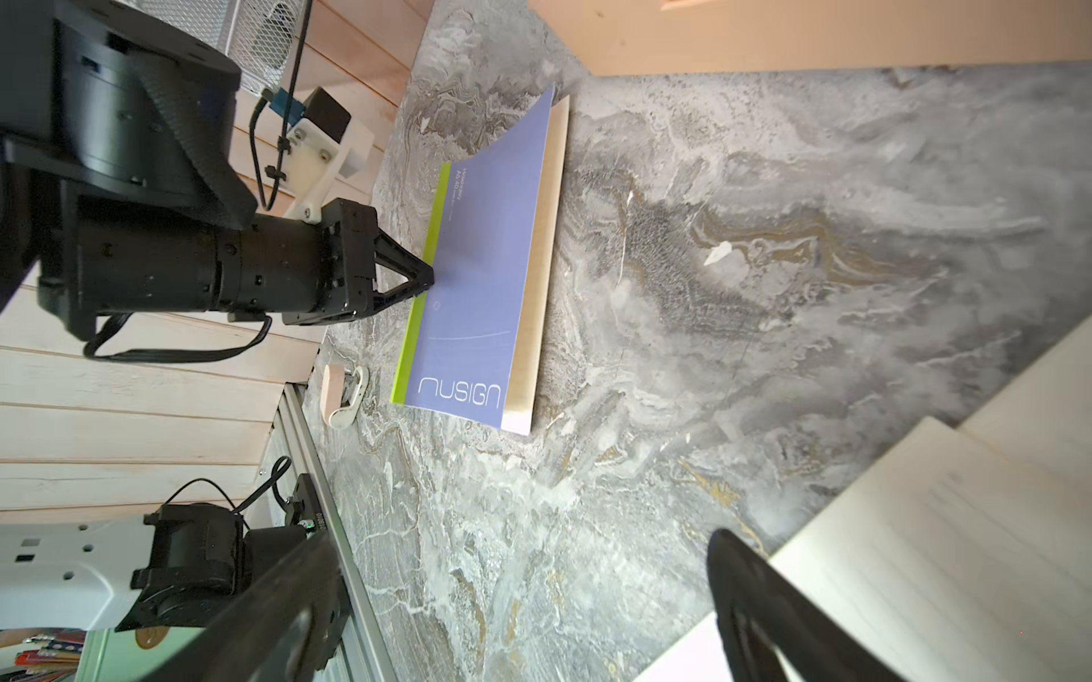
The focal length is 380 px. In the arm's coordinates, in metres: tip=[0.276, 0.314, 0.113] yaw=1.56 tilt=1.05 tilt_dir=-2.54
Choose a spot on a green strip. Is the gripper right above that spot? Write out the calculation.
Green strip: at (445, 171)
Where the gripper would land: (693, 522)
Offset right in the picture: about -0.206 m
Offset up in the picture: about 0.287 m
Picture right, in the arm's axes = (cos(yaw), sin(yaw)) = (cos(1.56), sin(1.56)) = (0.011, 1.000)
Picture up, in the arm's axes = (-sin(yaw), cos(yaw)) = (-1.000, 0.011)
Move = offset right * picture right + offset up * picture up = -0.206 * (0.011, 1.000) + 0.287 * (-1.000, 0.011) = (-0.289, -0.203) m
New position = tip + move = (0.276, 0.314) + (-0.289, -0.203) = (-0.013, 0.111) m
Length of the move = sqrt((-0.289)^2 + (-0.203)^2) = 0.353 m
Lined up (within 0.02 m)? 0.353 >= 0.02, so no
